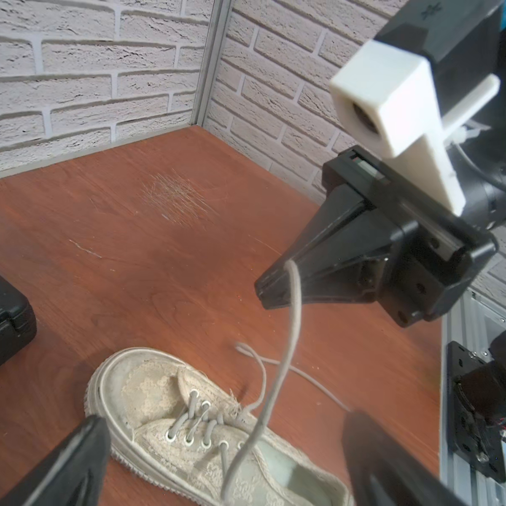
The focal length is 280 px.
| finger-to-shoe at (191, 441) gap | 171 millimeters. |
